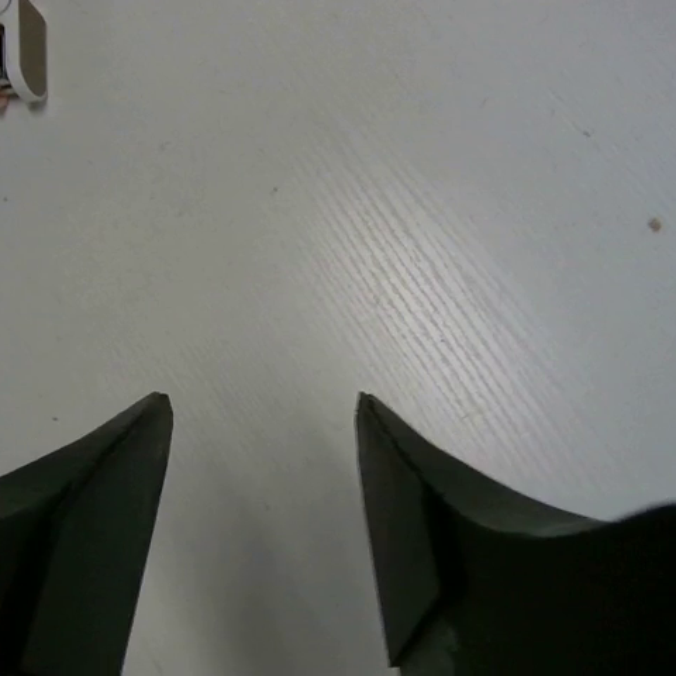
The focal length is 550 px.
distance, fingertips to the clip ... 11 in.
